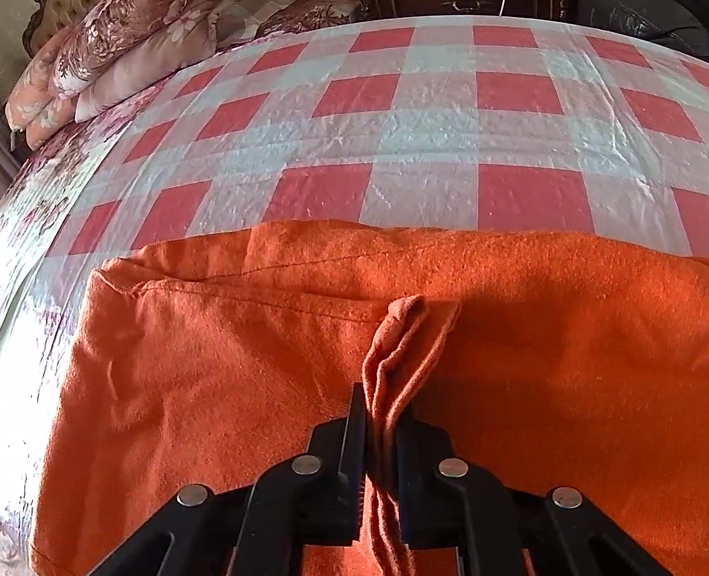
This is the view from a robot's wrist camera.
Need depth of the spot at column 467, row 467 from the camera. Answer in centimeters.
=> about 7.1 centimeters
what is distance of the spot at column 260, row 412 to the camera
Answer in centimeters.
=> about 12.6 centimeters
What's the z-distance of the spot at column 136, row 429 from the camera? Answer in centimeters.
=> about 13.9 centimeters
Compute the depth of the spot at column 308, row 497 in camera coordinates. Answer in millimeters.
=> about 68 millimeters
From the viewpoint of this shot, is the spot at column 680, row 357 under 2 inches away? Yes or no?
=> no
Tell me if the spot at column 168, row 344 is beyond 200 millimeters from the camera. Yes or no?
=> no
